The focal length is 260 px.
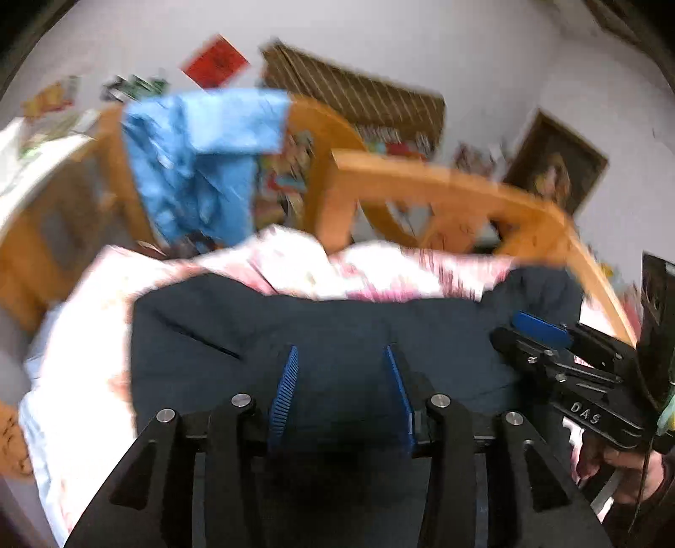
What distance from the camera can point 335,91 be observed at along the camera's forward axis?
134.1 centimetres

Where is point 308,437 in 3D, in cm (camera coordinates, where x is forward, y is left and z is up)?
(14.3, 2.1, -9.6)

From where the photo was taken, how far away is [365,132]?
5.383ft

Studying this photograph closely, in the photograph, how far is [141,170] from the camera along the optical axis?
1.476 ft

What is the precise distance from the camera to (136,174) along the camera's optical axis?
0.452 m

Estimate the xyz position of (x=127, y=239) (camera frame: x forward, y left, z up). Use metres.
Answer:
(0.574, 0.652, 0.142)

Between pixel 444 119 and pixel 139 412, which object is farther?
pixel 444 119

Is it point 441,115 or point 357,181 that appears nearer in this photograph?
point 357,181

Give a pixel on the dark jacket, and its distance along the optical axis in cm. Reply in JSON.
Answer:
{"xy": [338, 333], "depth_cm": 19.3}

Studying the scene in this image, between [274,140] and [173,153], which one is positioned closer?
[173,153]

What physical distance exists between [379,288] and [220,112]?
1.704 ft

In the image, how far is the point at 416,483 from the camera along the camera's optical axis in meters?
0.129

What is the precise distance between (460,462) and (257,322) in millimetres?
169

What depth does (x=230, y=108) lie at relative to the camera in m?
0.434

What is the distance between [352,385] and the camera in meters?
0.167

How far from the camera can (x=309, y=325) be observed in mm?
195

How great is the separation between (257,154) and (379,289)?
0.471 m

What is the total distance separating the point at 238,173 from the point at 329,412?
22.82 inches
